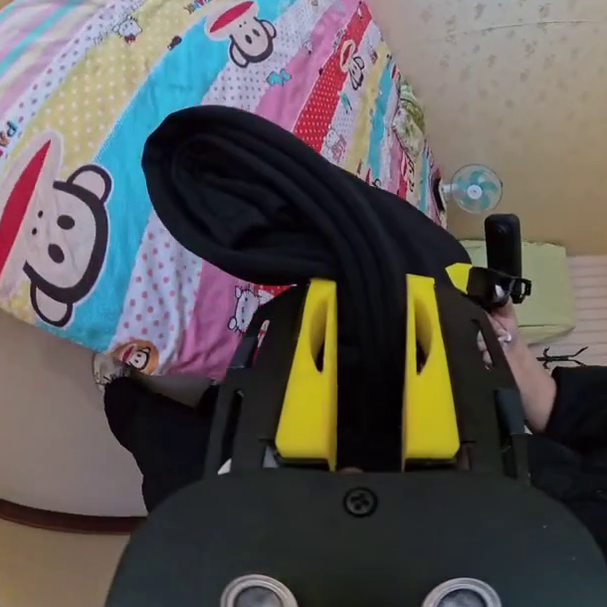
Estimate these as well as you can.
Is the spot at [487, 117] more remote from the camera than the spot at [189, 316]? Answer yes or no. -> Yes
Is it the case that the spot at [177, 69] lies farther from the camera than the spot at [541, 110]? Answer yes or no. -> No
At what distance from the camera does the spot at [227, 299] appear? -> 52.9 centimetres
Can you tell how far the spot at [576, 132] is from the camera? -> 101.6 centimetres
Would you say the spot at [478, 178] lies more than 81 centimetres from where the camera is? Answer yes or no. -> Yes
